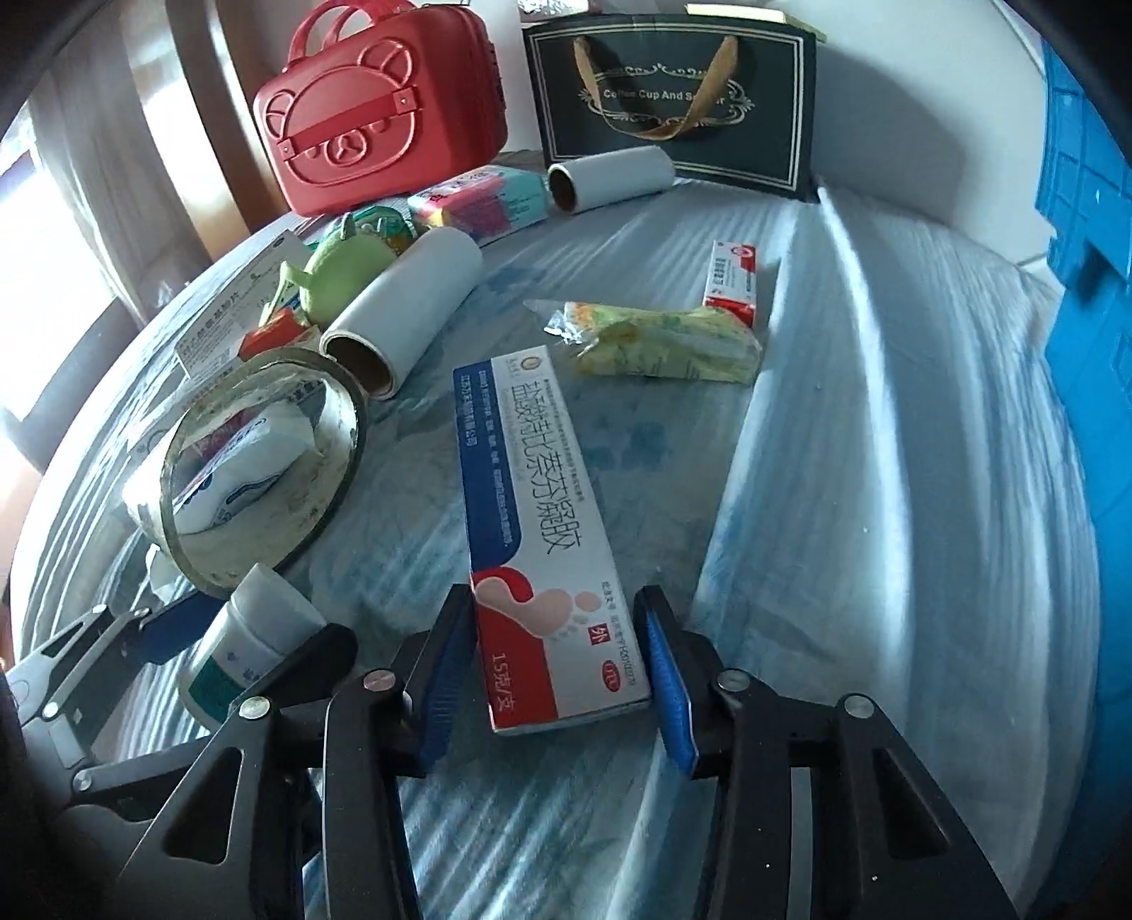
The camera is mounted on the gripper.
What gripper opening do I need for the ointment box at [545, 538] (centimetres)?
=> 4
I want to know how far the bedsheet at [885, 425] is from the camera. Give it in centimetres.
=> 13
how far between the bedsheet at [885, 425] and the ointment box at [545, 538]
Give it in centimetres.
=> 13
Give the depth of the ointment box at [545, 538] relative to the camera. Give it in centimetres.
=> 12
